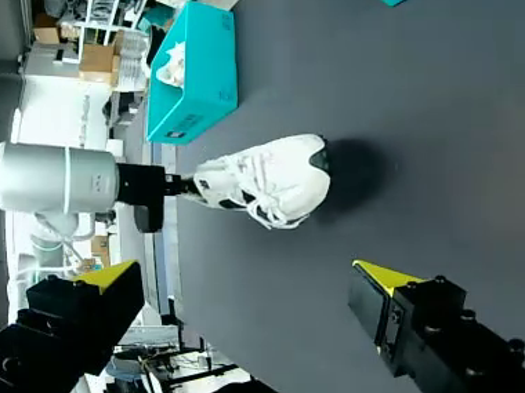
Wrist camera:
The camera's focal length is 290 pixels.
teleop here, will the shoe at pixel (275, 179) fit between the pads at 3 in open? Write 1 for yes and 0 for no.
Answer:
0
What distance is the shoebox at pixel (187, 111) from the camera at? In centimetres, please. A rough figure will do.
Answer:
69 cm
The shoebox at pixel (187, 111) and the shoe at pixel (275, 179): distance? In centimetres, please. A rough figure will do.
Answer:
42 cm
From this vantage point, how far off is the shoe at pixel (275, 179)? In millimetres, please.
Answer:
339 mm
